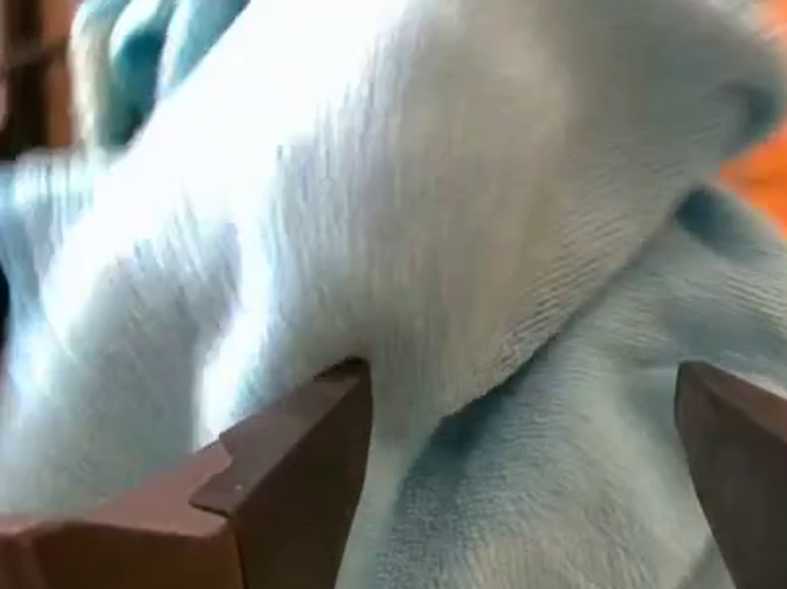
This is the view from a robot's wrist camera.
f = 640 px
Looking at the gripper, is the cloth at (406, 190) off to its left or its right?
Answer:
Left.
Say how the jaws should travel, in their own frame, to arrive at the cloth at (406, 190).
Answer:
Left: 2.1 cm, up: 3.4 cm, forward: 0.6 cm.
